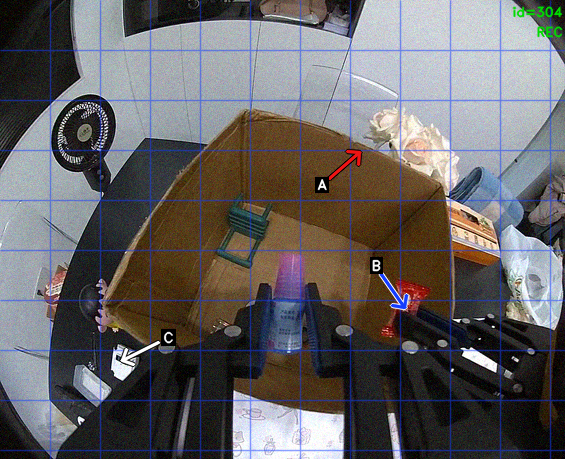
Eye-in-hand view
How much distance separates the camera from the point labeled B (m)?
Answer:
0.117 m
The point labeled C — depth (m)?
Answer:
0.241 m
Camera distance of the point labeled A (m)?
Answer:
0.259 m
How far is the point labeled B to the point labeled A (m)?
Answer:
0.210 m
